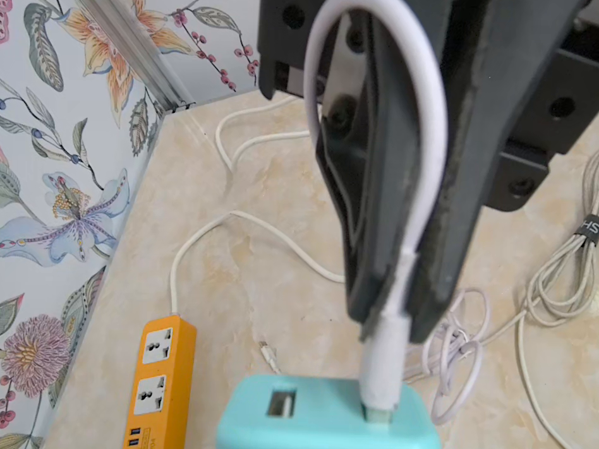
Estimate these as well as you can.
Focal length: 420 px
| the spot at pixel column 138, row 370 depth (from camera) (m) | 0.446 |
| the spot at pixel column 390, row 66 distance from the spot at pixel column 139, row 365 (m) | 0.445 |
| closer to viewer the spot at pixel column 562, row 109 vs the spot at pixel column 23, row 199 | spot at pixel column 562, row 109 |
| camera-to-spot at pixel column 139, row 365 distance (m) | 0.450 |
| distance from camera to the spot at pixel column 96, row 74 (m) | 0.697 |
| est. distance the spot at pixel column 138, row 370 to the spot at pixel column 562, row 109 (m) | 0.442 |
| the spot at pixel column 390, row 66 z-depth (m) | 0.082 |
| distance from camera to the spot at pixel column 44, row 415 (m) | 0.521 |
